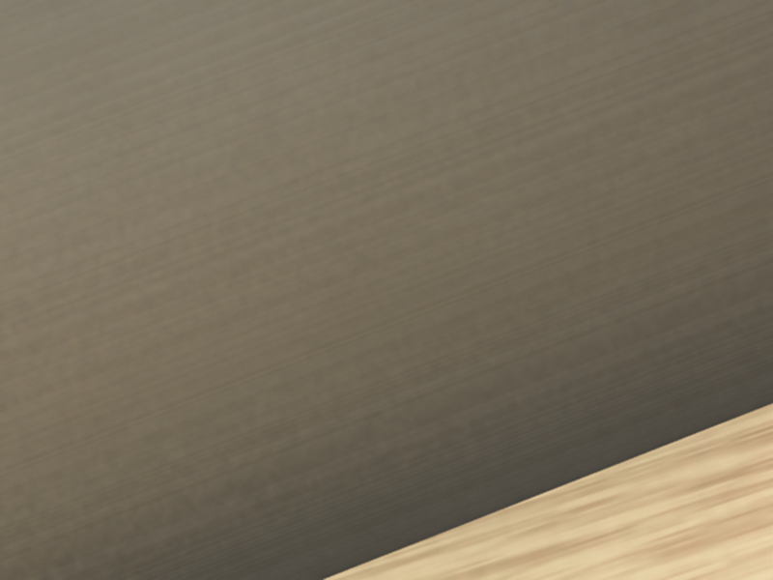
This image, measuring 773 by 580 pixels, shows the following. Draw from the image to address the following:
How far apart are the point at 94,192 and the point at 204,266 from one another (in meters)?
0.030

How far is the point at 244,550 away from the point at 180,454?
1.44 inches

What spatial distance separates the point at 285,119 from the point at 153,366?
0.218ft

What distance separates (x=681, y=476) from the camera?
15.61 inches

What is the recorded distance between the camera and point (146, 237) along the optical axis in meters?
0.332

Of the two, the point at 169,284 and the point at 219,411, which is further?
the point at 219,411

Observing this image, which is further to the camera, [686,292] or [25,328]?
[686,292]

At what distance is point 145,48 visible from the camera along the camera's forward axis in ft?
1.009

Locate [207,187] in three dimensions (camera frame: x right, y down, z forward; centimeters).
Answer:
(-3.7, -2.1, 32.9)

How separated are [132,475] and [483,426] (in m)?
0.085

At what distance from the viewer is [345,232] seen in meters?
0.344

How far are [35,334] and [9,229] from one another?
27 millimetres

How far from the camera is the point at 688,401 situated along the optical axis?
399 millimetres

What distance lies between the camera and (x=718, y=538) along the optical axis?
0.378 m

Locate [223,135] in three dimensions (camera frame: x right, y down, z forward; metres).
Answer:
(-0.033, -0.032, 0.323)

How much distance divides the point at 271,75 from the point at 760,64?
109mm

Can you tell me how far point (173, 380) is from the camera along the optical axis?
0.354m

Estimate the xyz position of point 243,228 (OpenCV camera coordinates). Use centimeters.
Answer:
(-3.1, -1.3, 33.6)

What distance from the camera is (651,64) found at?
339 millimetres

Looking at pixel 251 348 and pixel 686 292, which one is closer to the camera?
pixel 251 348

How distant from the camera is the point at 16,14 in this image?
0.297 meters
